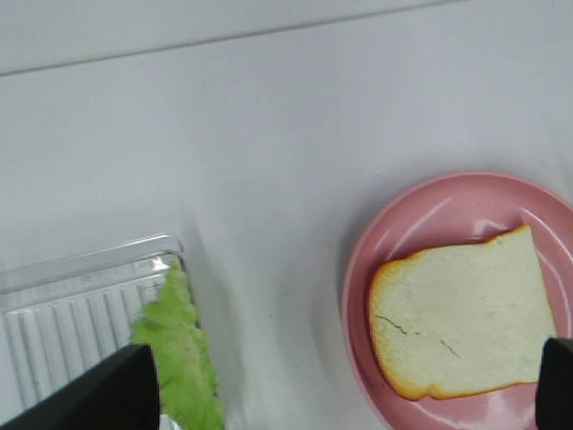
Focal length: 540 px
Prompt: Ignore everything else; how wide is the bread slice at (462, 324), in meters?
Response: 0.128

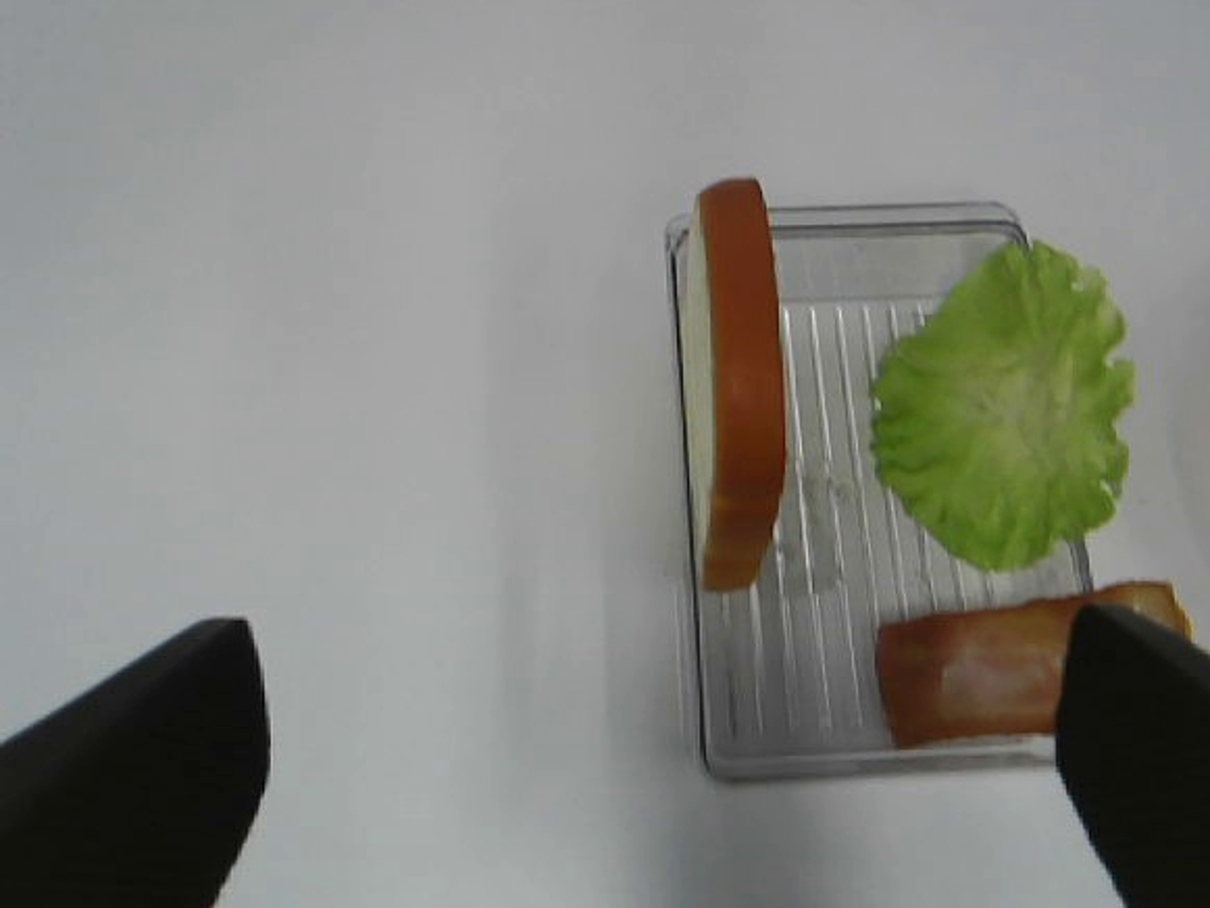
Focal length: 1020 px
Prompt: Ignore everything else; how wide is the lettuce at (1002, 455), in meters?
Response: 0.106

